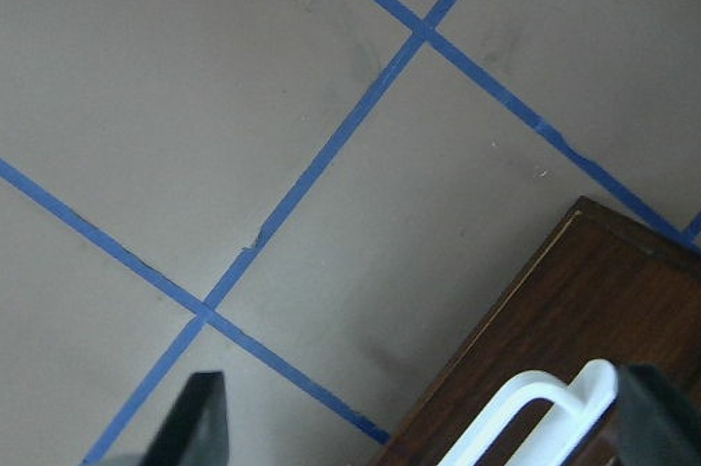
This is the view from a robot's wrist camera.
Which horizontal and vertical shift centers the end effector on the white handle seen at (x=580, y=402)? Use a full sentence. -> Relative to where the gripper currently aims, the white handle seen at (x=580, y=402) lies 8.3 cm to the right and 6.9 cm down.
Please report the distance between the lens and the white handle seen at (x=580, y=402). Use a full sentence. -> By my estimate, the white handle seen at (x=580, y=402) is 28.9 cm from the camera.
